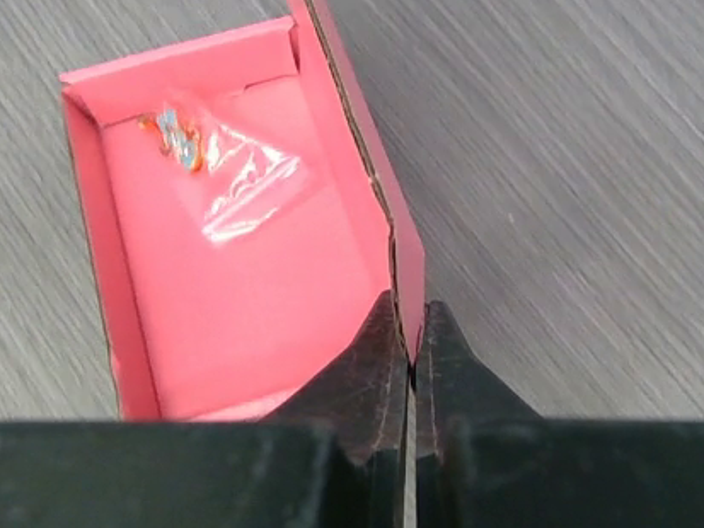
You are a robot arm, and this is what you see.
Prompt: Tell me if the spot at 36,472 is beyond 6 centimeters from the camera.
a) Yes
b) No
Response: b)

Prompt: How much distance lies between the spot at 72,496 and the spot at 355,266, point to point?
a) 3 centimeters
b) 19 centimeters
c) 10 centimeters
d) 5 centimeters
Response: b)

Prompt: What distance is the spot at 305,203 from the camera at?
a) 59 centimeters
b) 37 centimeters
c) 23 centimeters
d) 95 centimeters
Response: c)

Prompt: From this vantage point, how far off is the spot at 205,363?
a) 23 centimeters
b) 5 centimeters
c) 10 centimeters
Response: a)

Prompt: depth from camera for the spot at 72,496
a) 6 centimeters
b) 3 centimeters
Response: b)

Prompt: I'm trying to tell which is farther from the camera, the spot at 355,266 or the spot at 178,501.
a) the spot at 355,266
b) the spot at 178,501
Response: a)

